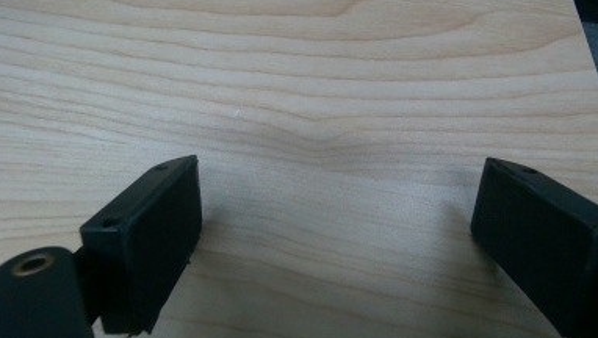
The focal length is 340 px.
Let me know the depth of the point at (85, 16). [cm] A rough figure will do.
14 cm.
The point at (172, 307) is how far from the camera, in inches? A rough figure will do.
4 in.
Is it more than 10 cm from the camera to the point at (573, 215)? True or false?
False.
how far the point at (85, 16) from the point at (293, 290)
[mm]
142 mm.
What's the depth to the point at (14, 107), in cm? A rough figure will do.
12 cm.
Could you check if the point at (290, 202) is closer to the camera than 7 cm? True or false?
False.
